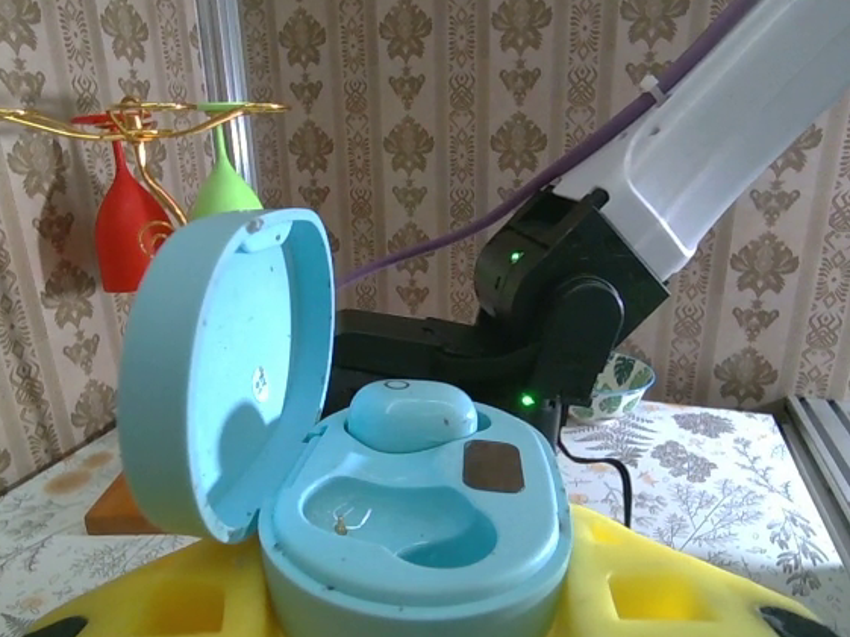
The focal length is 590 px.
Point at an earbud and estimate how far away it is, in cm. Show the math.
Pixel: (396, 416)
Endpoints: (347, 416), (476, 416)
Span in pixels = 476 − 347 = 129 px
Real span ≈ 2.0 cm
Distance = focal length × real span ÷ span in pixels = 590 × 2.0 ÷ 129 = 9.1 cm
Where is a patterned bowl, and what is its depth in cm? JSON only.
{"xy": [625, 378], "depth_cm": 67.4}
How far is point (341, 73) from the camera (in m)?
0.759
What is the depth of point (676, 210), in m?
0.258
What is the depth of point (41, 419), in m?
0.602
